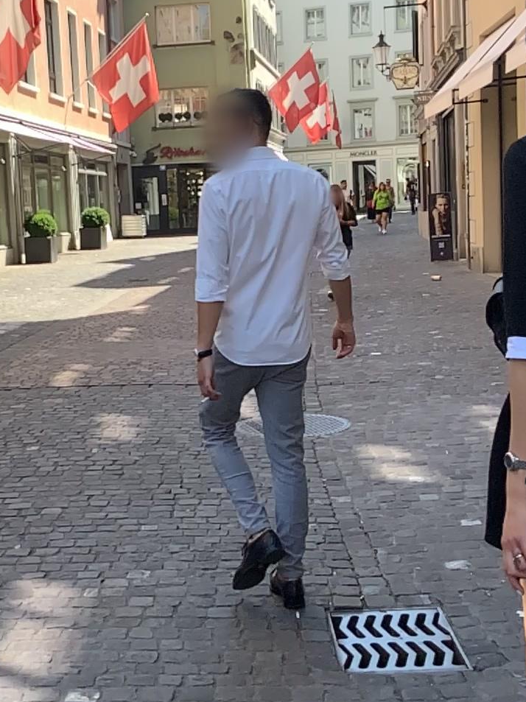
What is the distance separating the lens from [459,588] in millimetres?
4255

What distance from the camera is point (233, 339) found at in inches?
151

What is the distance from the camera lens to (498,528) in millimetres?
2159

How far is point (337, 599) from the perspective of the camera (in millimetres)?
4136

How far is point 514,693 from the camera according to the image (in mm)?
3395

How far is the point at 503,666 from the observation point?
3.61 metres

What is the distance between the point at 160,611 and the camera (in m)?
3.99

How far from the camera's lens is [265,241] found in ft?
12.5
